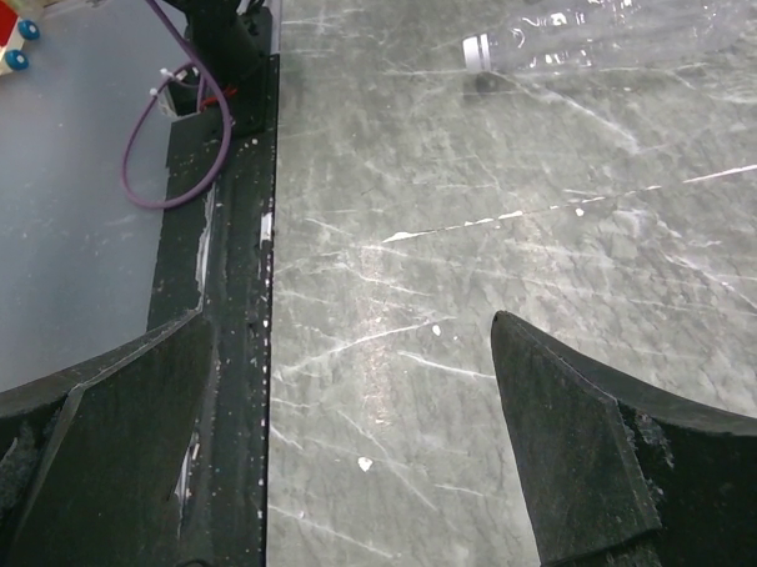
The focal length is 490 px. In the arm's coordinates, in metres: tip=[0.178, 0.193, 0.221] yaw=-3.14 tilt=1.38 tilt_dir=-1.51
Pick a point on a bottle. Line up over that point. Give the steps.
Bottle: pixel (641, 23)
Going straight down, the gripper lands at: (442, 437)
Gap right in the image ≈ 0.203 m
Gap up in the image ≈ 0.347 m
Image right, in the arm's axes = (cos(yaw), sin(yaw)) = (cos(-3.14), sin(-3.14)) = (-1.000, -0.002)
Image up, in the arm's axes = (-sin(yaw), cos(yaw)) = (0.002, -1.000)
Move = gap right * image right + gap up * image up = 0.203 * (-1.000, -0.002) + 0.347 * (0.002, -1.000) = (-0.202, -0.347) m
Goal = tip + move = (0.178, 0.193) + (-0.202, -0.347) = (-0.024, -0.154) m
Distance to move = sqrt((-0.202)^2 + (-0.347)^2) = 0.402 m
Already lined up (within 0.02 m)? 0.402 >= 0.02, so no
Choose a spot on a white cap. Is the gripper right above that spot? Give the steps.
White cap: pixel (475, 48)
Going straight down, the gripper lands at: (442, 437)
Gap right in the image ≈ 0.054 m
Gap up in the image ≈ 0.310 m
Image right, in the arm's axes = (cos(yaw), sin(yaw)) = (cos(-3.14), sin(-3.14)) = (-1.000, -0.002)
Image up, in the arm's axes = (-sin(yaw), cos(yaw)) = (0.002, -1.000)
Move = gap right * image right + gap up * image up = 0.054 * (-1.000, -0.002) + 0.310 * (0.002, -1.000) = (-0.053, -0.310) m
Goal = tip + move = (0.178, 0.193) + (-0.053, -0.310) = (0.125, -0.117) m
Distance to move = sqrt((-0.053)^2 + (-0.310)^2) = 0.314 m
Lined up (within 0.02 m)? 0.314 >= 0.02, so no
